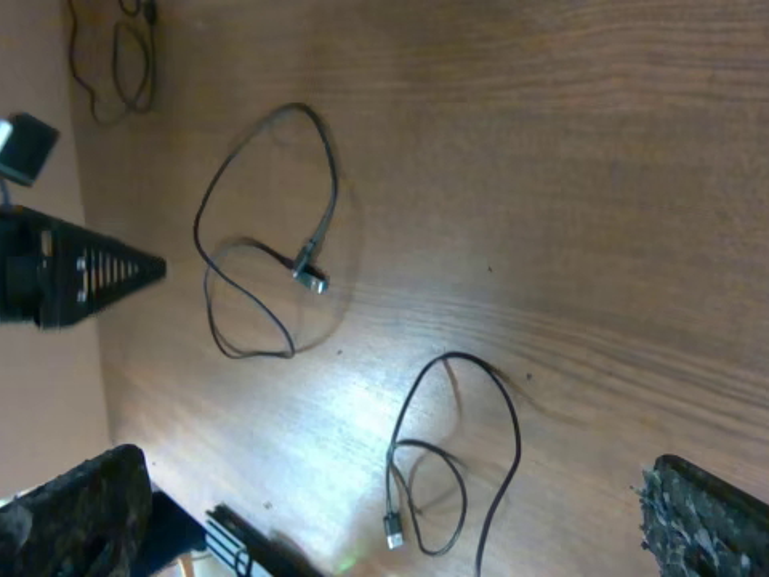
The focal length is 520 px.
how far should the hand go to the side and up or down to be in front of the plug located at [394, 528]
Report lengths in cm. left: 1, down: 31
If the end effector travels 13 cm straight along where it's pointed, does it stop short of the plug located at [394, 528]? yes
